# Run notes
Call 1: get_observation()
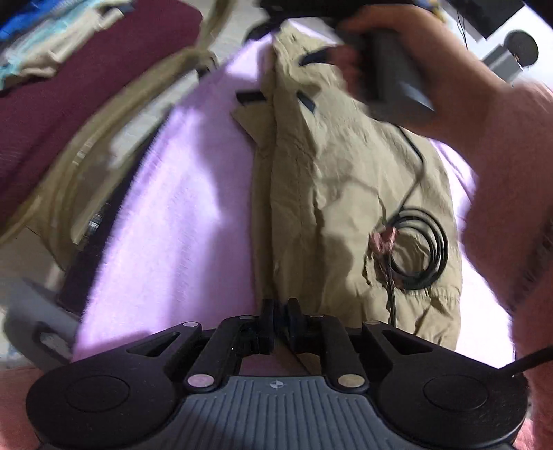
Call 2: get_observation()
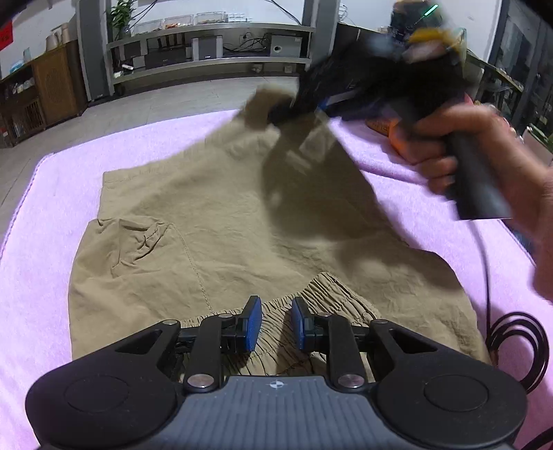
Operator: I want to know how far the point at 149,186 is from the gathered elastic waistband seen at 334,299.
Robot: ~20.8 cm
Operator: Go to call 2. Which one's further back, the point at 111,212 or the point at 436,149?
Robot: the point at 111,212
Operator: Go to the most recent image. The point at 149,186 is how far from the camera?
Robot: ~23.6 cm
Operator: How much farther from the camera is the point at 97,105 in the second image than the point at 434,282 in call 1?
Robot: 126.4 cm
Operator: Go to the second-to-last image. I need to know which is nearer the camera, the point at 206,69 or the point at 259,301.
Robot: the point at 259,301
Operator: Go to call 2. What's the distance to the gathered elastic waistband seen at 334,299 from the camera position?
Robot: ~15.2 cm
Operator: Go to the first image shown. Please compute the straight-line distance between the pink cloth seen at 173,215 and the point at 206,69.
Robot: ~21.0 cm
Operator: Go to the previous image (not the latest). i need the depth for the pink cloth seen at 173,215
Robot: ~16.7 cm
